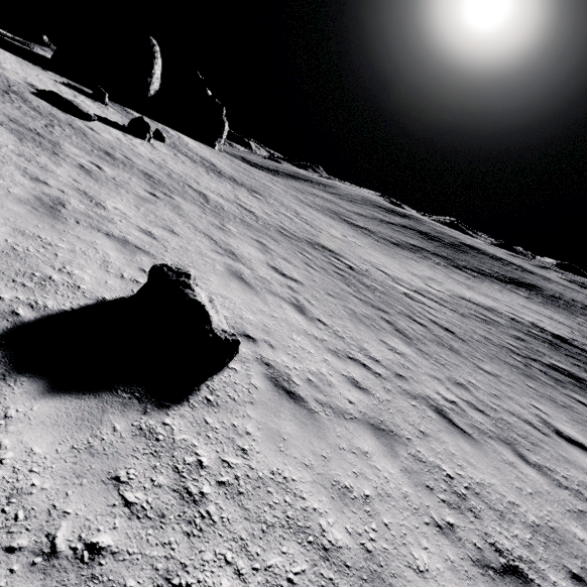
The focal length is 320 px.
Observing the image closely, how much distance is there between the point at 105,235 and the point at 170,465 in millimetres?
5168

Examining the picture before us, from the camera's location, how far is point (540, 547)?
465 cm

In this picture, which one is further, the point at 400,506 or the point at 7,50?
the point at 7,50

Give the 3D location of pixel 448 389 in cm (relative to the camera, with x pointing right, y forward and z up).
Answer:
(410, 854, -256)

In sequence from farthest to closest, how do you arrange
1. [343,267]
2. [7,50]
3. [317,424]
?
1. [7,50]
2. [343,267]
3. [317,424]

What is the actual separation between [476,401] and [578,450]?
126 inches

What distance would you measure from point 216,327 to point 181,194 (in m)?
10.5

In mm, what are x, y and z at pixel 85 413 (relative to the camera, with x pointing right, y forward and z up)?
(-1944, 2963, -1117)

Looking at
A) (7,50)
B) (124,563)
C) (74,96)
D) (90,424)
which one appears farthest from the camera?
(7,50)

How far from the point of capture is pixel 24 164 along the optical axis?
7433mm

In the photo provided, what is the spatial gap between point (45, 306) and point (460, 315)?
19968 millimetres

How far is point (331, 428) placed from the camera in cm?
470

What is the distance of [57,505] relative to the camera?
88.6 inches

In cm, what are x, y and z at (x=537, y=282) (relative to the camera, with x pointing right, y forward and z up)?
(3447, 4617, 145)

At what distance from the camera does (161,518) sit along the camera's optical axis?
2.52 m

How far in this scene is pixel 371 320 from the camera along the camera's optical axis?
10.9 meters

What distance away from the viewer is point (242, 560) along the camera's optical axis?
8.37 ft

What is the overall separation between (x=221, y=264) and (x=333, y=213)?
34858 mm

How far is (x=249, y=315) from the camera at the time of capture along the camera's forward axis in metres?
6.64

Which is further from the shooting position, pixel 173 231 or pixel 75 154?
pixel 75 154

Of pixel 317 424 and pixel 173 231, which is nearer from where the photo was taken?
pixel 317 424

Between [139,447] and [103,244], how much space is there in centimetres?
446

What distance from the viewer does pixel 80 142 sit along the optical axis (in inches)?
476
